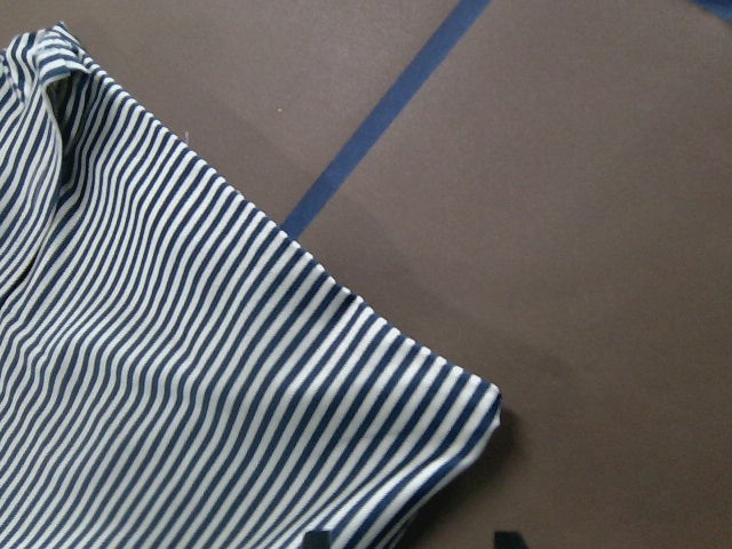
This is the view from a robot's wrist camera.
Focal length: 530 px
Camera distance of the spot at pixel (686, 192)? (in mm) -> 170 millimetres
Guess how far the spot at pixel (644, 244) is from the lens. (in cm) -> 17.2 centimetres
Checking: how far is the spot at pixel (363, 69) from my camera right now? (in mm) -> 215 millimetres
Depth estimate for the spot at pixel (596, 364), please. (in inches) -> 6.8 inches
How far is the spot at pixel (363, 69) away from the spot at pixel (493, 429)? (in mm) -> 147 millimetres
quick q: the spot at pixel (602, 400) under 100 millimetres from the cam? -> nope
